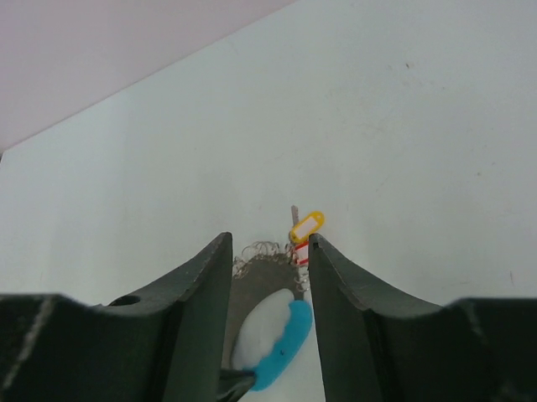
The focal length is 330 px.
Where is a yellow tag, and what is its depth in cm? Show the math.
Pixel: (314, 221)
Edge pixels: (292, 240), (322, 213)
Apparent size = √((322 − 292)² + (240 − 213)²) = 40 px
Actual size ≈ 5.0 cm
Depth = focal length × actual size ÷ apparent size = 330 × 5.0 ÷ 40 = 41.2 cm
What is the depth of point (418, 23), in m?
0.461
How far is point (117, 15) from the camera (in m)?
0.578
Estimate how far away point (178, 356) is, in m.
0.066
